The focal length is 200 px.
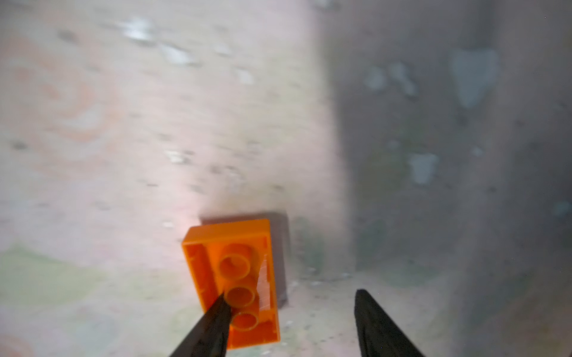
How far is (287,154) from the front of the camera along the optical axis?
7.8 centimetres

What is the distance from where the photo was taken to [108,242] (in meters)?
0.08

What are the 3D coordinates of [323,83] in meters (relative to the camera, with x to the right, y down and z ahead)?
(0.011, -0.033, 0.069)

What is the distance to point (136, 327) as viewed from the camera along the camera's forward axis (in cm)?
10.5

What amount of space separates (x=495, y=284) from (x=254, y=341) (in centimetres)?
15.4

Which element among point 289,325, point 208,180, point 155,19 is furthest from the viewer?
point 289,325

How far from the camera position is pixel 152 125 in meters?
0.07

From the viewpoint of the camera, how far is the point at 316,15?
61mm

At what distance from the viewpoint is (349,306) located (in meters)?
0.12

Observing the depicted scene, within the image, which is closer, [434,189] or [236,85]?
[236,85]

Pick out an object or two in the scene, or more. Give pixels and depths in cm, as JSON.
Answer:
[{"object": "upturned orange brick", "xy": [235, 271], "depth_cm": 8.3}]

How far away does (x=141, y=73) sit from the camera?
6.2 cm

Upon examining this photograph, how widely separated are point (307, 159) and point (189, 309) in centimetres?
9.5

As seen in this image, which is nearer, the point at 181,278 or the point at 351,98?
the point at 351,98

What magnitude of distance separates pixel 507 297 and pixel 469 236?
76 mm

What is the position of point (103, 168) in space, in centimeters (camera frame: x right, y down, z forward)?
(-6.7, -0.6, 7.1)

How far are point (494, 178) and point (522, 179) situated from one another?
0.66 inches

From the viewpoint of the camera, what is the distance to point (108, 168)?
72 millimetres
